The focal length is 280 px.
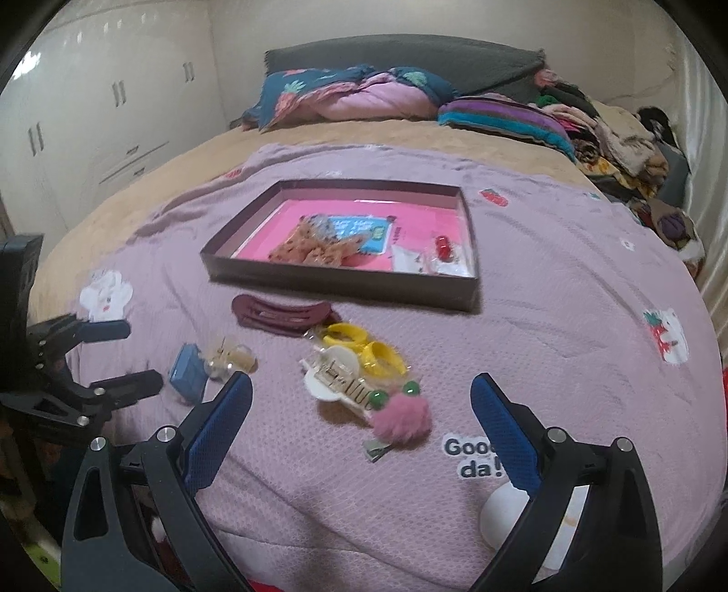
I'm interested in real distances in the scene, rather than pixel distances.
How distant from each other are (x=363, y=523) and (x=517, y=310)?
0.228 m

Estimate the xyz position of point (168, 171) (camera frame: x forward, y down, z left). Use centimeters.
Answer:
(88.8, -54.5, 82.7)

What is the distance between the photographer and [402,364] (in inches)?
8.26

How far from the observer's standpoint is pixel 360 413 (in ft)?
0.598

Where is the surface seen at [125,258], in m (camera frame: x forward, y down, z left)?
(0.365, -0.072, 0.426)

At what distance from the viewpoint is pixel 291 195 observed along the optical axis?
45.1 centimetres

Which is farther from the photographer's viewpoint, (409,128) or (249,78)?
(249,78)

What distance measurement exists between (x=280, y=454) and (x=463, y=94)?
83.56 inches

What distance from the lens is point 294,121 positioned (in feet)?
3.897

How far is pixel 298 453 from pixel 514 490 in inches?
6.04

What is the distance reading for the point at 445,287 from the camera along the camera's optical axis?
0.240 metres

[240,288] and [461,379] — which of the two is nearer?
[461,379]

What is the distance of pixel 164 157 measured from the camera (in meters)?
1.755

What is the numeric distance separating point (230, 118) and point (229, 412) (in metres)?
3.186

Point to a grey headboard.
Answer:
(409, 54)

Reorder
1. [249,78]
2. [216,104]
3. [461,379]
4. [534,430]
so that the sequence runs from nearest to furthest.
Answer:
[534,430], [461,379], [249,78], [216,104]

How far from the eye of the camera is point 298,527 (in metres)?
0.136

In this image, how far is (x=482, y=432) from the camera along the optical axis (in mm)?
169

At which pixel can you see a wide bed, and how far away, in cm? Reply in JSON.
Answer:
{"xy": [191, 164], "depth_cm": 88.0}
